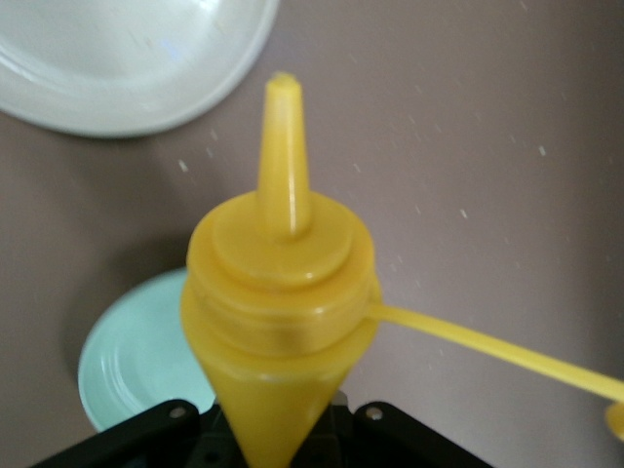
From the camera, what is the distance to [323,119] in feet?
0.89

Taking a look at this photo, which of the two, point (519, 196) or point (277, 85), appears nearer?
point (277, 85)

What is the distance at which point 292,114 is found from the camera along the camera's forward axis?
241mm

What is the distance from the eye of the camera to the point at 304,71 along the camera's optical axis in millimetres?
254

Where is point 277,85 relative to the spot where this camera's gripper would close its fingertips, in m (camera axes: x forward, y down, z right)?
(0.068, -0.152, -0.012)

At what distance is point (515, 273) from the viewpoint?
378 millimetres

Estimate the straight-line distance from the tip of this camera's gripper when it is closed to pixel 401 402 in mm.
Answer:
293

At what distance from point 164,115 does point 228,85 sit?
42 mm

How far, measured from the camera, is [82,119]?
21.2cm

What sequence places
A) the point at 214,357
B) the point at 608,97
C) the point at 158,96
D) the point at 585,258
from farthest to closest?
the point at 585,258
the point at 608,97
the point at 158,96
the point at 214,357

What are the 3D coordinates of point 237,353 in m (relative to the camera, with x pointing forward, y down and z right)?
(0.098, 0.031, -0.020)

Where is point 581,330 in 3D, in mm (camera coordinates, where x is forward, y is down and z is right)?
(441, 112, 315)

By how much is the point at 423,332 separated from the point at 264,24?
30.5cm

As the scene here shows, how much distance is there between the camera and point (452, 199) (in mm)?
324

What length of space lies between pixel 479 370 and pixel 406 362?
99 mm

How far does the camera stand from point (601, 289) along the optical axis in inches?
16.60

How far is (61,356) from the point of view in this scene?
11.24 inches

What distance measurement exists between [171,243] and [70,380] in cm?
14.3

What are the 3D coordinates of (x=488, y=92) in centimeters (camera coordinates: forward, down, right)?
(29.5, -11.3, 13.7)

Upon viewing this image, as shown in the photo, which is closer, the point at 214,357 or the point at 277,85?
the point at 214,357

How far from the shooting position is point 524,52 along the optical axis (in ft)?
0.95

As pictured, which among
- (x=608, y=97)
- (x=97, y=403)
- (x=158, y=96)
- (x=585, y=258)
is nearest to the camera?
(x=158, y=96)

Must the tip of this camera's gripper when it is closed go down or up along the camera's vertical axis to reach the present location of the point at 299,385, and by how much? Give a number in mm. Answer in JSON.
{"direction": "up", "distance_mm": 19}

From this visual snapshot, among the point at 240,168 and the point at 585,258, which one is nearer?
the point at 240,168

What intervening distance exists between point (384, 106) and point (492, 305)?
0.24 meters

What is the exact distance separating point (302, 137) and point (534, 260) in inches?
11.02

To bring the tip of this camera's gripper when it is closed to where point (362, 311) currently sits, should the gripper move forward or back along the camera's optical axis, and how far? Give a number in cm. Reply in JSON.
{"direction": "back", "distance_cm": 5.0}
